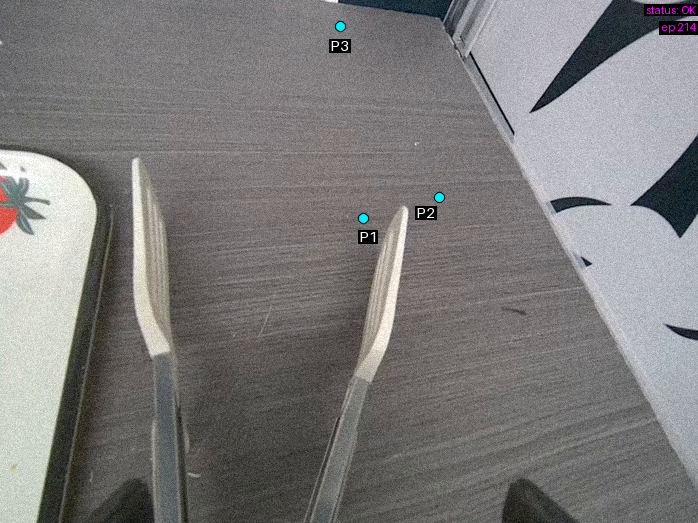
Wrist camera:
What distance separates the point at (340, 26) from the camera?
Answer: 38.5 cm.
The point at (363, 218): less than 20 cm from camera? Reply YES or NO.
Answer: NO.
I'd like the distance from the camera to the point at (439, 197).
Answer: 30.2 cm.
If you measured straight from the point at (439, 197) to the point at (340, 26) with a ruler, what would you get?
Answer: 20.2 cm.
